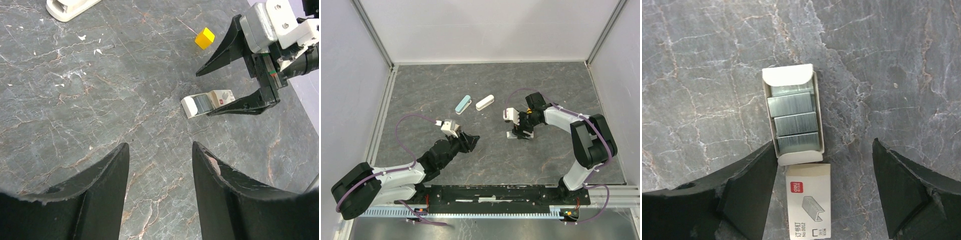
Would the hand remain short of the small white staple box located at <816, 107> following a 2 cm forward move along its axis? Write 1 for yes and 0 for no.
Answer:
0
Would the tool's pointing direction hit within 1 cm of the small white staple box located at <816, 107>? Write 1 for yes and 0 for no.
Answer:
0
